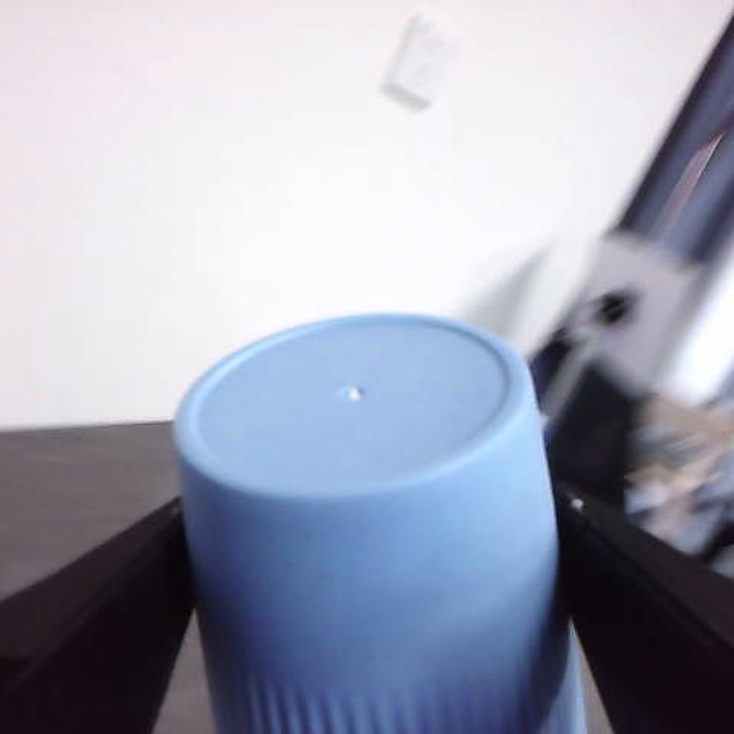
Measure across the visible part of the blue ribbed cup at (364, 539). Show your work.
Real size ≈ 5.5 cm
Edges: (192, 564), (554, 512)
Apparent size = √((554 − 192)² + (564 − 512)²) = 366 px
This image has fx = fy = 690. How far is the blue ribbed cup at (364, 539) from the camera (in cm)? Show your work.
Distance from the camera = focal length × real size ÷ apparent size = 690 × 5.5 ÷ 366 = 10.4 cm
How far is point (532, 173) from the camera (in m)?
1.045
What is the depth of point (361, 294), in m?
0.941
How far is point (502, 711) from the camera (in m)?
0.099
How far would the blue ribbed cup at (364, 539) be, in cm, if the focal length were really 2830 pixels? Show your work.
Distance from the camera = focal length × real size ÷ apparent size = 2830 × 5.5 ÷ 366 = 42.5 cm
